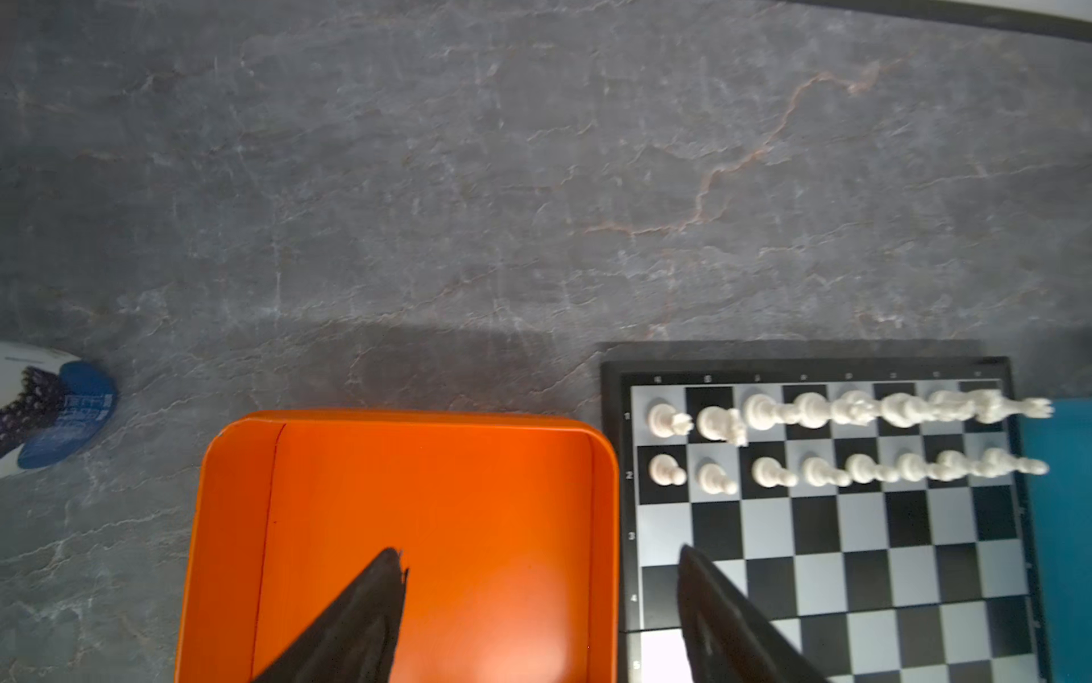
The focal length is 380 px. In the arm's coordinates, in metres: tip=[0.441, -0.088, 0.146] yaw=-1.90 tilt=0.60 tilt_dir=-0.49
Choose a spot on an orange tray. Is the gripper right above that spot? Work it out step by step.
Orange tray: at (491, 494)
Where the gripper would land: (514, 470)
Error right in the image ≈ -0.014 m
Error up in the image ≈ -0.013 m
Image right, in the arm's axes = (cos(yaw), sin(yaw)) = (cos(-1.90), sin(-1.90)) = (-0.323, -0.946)
Image up, in the arm's axes = (-sin(yaw), cos(yaw)) = (0.946, -0.323)
Move = error right * image right + error up * image up = -0.014 * (-0.323, -0.946) + (-0.013) * (0.946, -0.323) = (-0.008, 0.017) m
Goal = tip + move = (0.441, -0.088) + (-0.008, 0.017) = (0.433, -0.071) m
Length of the move = sqrt((-0.008)^2 + 0.017^2) = 0.019 m
Lined up (within 0.02 m)? 0.019 < 0.02, so yes
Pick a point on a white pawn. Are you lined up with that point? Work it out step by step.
White pawn: at (669, 475)
Where the gripper would land: (514, 470)
Error right in the image ≈ 0.085 m
Error up in the image ≈ -0.001 m
Image right, in the arm's axes = (cos(yaw), sin(yaw)) = (cos(-1.90), sin(-1.90)) = (-0.323, -0.946)
Image up, in the arm's axes = (-sin(yaw), cos(yaw)) = (0.946, -0.323)
Move = error right * image right + error up * image up = 0.085 * (-0.323, -0.946) + (-0.001) * (0.946, -0.323) = (-0.028, -0.080) m
Goal = tip + move = (0.441, -0.088) + (-0.028, -0.080) = (0.413, -0.168) m
Length of the move = sqrt((-0.028)^2 + (-0.080)^2) = 0.085 m
Lined up (within 0.02 m)? 0.085 >= 0.02, so no
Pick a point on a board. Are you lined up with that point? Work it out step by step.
Board: at (889, 575)
Where the gripper would land: (514, 470)
Error right in the image ≈ 0.228 m
Error up in the image ≈ -0.061 m
Image right, in the arm's axes = (cos(yaw), sin(yaw)) = (cos(-1.90), sin(-1.90)) = (-0.323, -0.946)
Image up, in the arm's axes = (-sin(yaw), cos(yaw)) = (0.946, -0.323)
Move = error right * image right + error up * image up = 0.228 * (-0.323, -0.946) + (-0.061) * (0.946, -0.323) = (-0.131, -0.196) m
Goal = tip + move = (0.441, -0.088) + (-0.131, -0.196) = (0.310, -0.284) m
Length of the move = sqrt((-0.131)^2 + (-0.196)^2) = 0.236 m
Lined up (within 0.02 m)? 0.236 >= 0.02, so no
